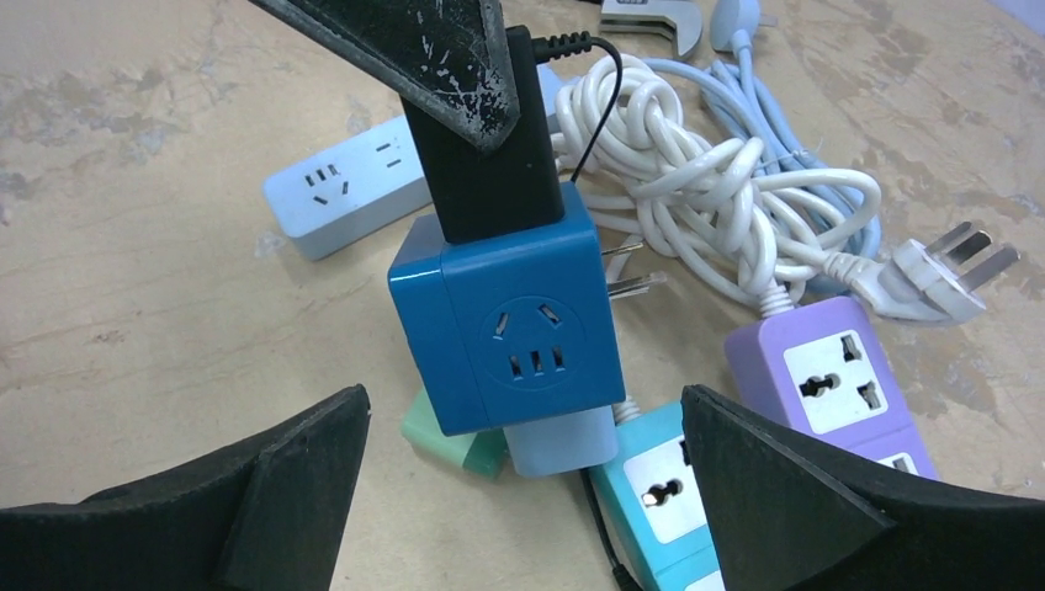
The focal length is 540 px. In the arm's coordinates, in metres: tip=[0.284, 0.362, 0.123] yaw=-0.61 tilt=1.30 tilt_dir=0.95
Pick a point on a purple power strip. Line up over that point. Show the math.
Purple power strip: pixel (807, 356)
Where the gripper would land: (525, 406)
Gap right in the picture ≈ 0.111 m
Gap up in the picture ≈ 0.031 m
Picture right, in the arm's axes = (cos(yaw), sin(yaw)) = (cos(-0.61), sin(-0.61)) = (0.820, -0.573)
Picture up, in the arm's axes = (-sin(yaw), cos(yaw)) = (0.573, 0.820)
Move = gap right × picture right + gap up × picture up = 0.111 × (0.820, -0.573) + 0.031 × (0.573, 0.820) = (0.109, -0.038) m
Goal = tip + move = (0.284, 0.362) + (0.109, -0.038) = (0.393, 0.324) m
Distance to move = √(0.109² + (-0.038)²) = 0.115 m
Lined up before moving (within 0.02 m)? 0.115 ≥ 0.02, so no
